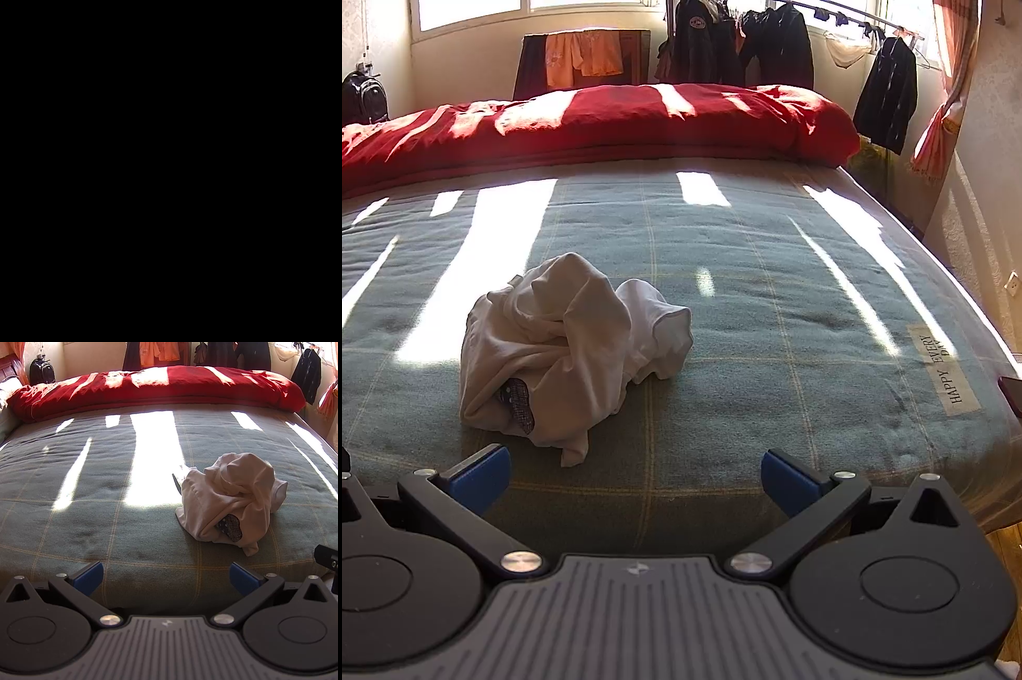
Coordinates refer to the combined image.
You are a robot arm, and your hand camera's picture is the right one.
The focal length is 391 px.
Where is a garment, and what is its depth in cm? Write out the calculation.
Location: (567, 351)
Endpoints: (531, 441), (604, 274)
Size in pixels = √((604 − 531)² + (441 − 274)²) = 182 px
True size ≈ 14.7 cm
Distance from the camera = focal length × true size ÷ size in pixels = 391 × 14.7 ÷ 182 = 31.6 cm
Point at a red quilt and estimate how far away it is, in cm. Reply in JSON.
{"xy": [573, 131], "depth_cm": 83.1}
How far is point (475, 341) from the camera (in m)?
0.33
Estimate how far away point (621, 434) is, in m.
0.35
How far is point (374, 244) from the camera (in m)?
0.62
